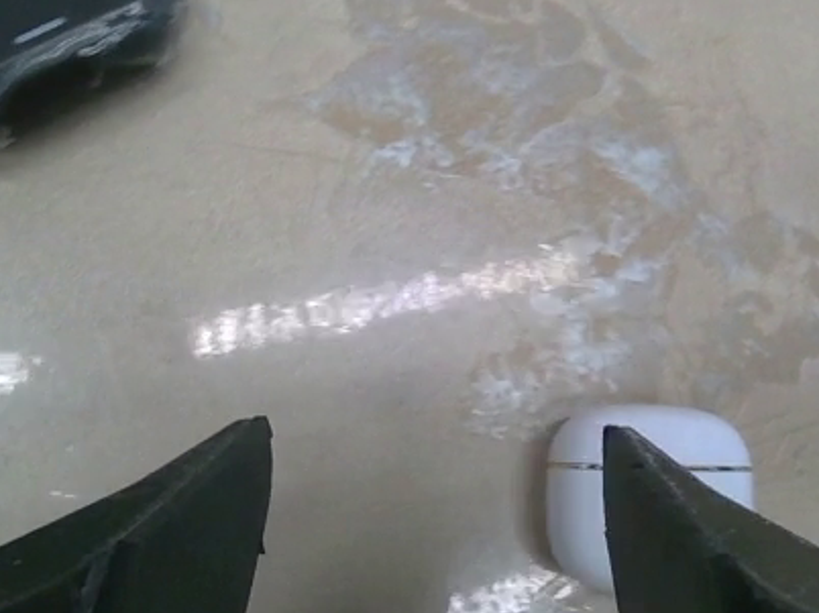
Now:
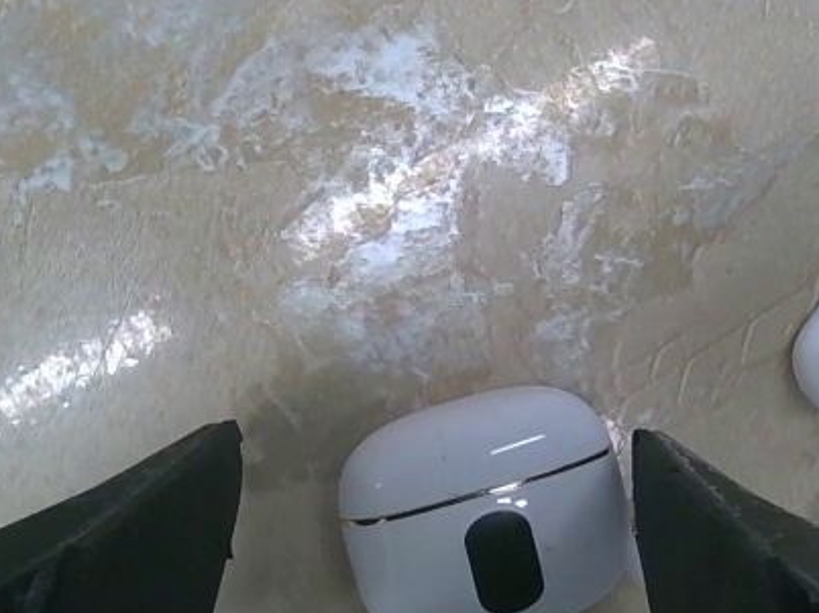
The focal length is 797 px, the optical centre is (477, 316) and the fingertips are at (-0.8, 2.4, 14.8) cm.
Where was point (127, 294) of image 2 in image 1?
[425, 255]
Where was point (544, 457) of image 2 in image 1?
[708, 456]
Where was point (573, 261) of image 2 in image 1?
[727, 339]
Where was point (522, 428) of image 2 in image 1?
[694, 433]
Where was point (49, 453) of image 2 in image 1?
[333, 353]
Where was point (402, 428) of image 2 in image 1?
[608, 412]
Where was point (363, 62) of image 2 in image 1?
[624, 155]
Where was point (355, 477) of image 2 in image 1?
[568, 433]
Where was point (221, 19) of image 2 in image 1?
[541, 92]
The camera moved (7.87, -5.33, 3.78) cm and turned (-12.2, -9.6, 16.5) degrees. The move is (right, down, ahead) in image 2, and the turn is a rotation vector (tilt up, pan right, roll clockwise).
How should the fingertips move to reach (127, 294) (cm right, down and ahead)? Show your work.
Same point in image 1: (425, 255)
Lens distortion: small
Without the rotation = (425, 255) rotated by (12.2, 9.6, -16.5) degrees = (517, 79)
Shift in x = 517 − 127 = 390 px
Pixels from centre = 517 − 477 = 40 px
Depth = (focal length × move right − pixels from centre × move ahead) / shift = (797 × 7.87 − 40 × 3.78) / 390 = (6272.39 − 151.2) / 390 = 6121.19 / 390 = 15.7 cm
Right of the camera = (x − centre x) × depth / focal length = (127 − 477) × 15.7 / 797 = -6.9 cm
Down from the camera = (y − centre y) × depth / focal length = (294 − 316) × 15.7 / 797 = -0.4 cm
From the fingertips = (right, down, depth) − fingertips = (-6.9, -0.4, 15.7) − (-0.8, 2.4, 14.8) = (-6.1, -2.8, 0.9) cm
Between the fingers? no
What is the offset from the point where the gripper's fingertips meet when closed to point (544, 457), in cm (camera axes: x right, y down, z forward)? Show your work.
Same point in image 1: (708, 456)
Lens distortion: small
Without the rotation = (708, 456) rotated by (12.2, 9.6, -16.5) degrees = (866, 195)
Shift in x = 866 − 544 = 322 px
Pixels from centre = 866 − 477 = 389 px
Depth = (focal length × move right − pixels from centre × move ahead) / shift = (797 × 7.87 − 389 × 3.78) / 322 = (6272.39 − 1470.42) / 322 = 4801.97 / 322 = 14.9 cm
Right of the camera = (x − centre x) × depth / focal length = (544 − 477) × 14.9 / 797 = 1.3 cm
Down from the camera = (y − centre y) × depth / focal length = (457 − 316) × 14.9 / 797 = 2.6 cm
From the fingertips = (right, down, depth) − fingertips = (1.3, 2.6, 14.9) − (-0.8, 2.4, 14.8) = (2.1, 0.2, 0.1) cm
Between the fingers? maybe
